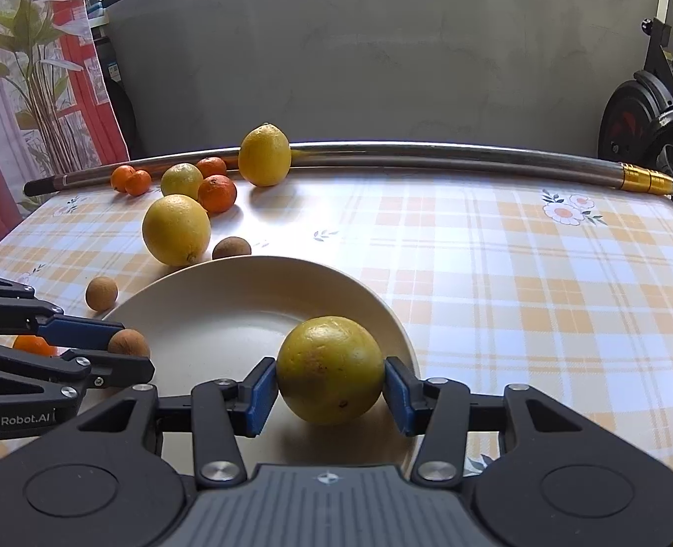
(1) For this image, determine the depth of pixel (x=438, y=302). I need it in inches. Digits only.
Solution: 8.8
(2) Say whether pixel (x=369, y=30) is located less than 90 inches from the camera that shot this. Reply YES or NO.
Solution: YES.
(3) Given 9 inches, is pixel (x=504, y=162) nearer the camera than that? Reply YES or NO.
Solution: NO.
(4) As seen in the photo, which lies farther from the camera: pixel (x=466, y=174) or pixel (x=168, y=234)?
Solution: pixel (x=466, y=174)
